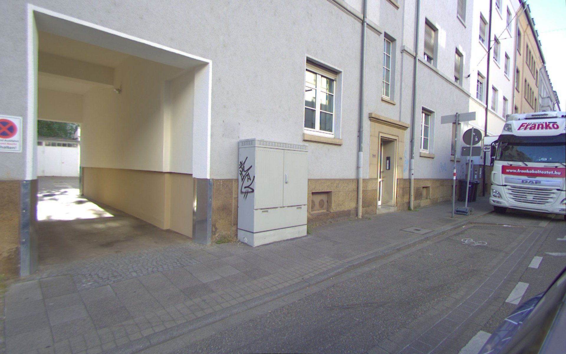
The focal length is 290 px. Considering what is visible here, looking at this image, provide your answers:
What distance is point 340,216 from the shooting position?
778 centimetres

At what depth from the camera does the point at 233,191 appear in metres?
5.40

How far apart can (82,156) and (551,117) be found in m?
17.9

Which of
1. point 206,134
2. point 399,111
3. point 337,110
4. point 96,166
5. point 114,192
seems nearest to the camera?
point 206,134

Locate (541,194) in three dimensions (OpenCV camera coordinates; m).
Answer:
(8.88, 0.68, 9.92)

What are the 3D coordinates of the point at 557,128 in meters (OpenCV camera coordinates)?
(9.27, -1.45, 9.76)

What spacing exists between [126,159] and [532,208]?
13.1 meters

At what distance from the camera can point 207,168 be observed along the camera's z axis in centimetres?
513

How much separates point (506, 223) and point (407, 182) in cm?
304

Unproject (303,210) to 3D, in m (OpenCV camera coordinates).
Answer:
(0.49, 0.73, 5.95)

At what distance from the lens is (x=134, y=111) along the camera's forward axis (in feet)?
24.8

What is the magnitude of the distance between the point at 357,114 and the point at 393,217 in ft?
10.0

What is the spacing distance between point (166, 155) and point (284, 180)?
8.61ft

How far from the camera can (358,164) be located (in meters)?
8.30

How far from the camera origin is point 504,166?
10.6 m

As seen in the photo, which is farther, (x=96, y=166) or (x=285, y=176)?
(x=96, y=166)

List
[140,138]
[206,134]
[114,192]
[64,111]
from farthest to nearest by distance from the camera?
[64,111], [114,192], [140,138], [206,134]

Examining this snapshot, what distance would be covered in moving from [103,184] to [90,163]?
1921 millimetres

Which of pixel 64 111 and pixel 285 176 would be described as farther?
pixel 64 111

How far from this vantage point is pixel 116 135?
8.76m

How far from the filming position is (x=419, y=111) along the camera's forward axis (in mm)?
11137

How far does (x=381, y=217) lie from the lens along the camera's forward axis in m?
8.45

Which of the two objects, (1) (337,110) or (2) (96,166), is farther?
(2) (96,166)
